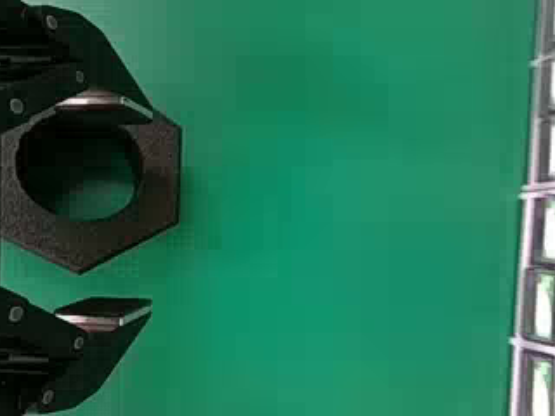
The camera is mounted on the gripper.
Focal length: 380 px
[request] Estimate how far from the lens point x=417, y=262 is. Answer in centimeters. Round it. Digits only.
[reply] 34
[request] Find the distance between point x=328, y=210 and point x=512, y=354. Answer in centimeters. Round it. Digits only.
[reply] 26
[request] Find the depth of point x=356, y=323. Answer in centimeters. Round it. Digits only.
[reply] 32
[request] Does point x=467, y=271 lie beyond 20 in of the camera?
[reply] No
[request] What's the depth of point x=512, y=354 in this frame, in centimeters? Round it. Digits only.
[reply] 37
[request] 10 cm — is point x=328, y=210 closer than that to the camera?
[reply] No
